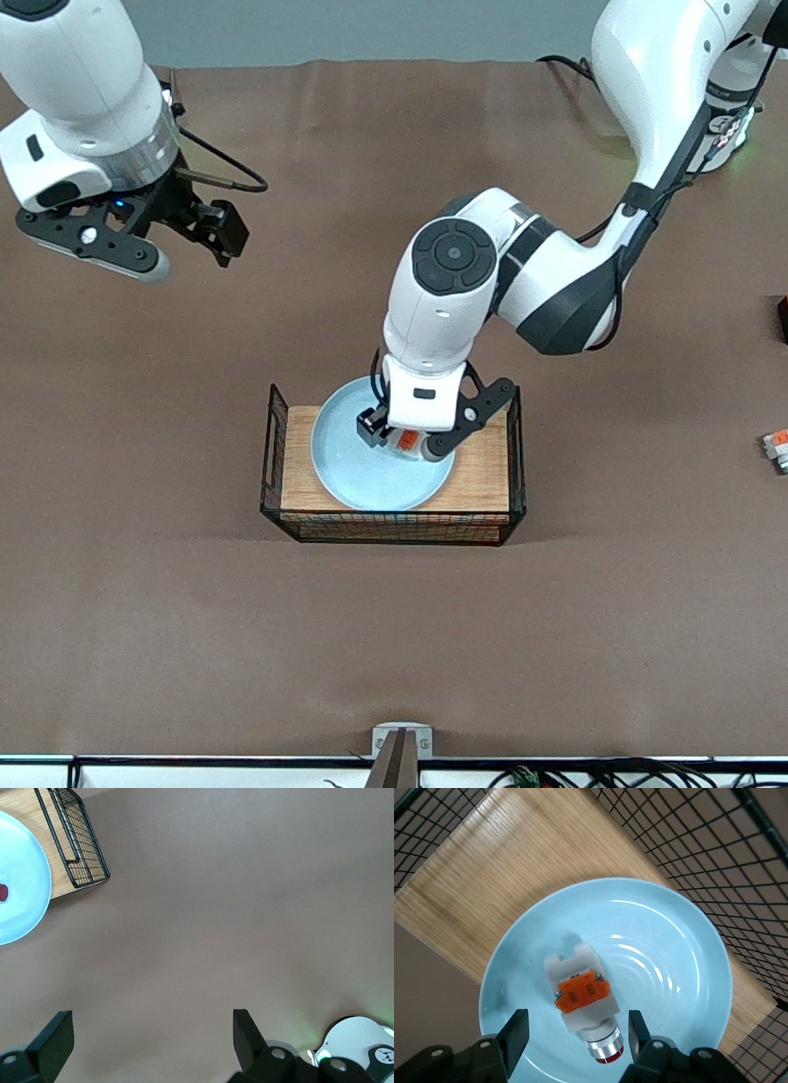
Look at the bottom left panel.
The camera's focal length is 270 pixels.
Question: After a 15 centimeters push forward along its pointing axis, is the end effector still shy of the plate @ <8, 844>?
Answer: yes

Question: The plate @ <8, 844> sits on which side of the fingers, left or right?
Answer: Pretty sure it's left.

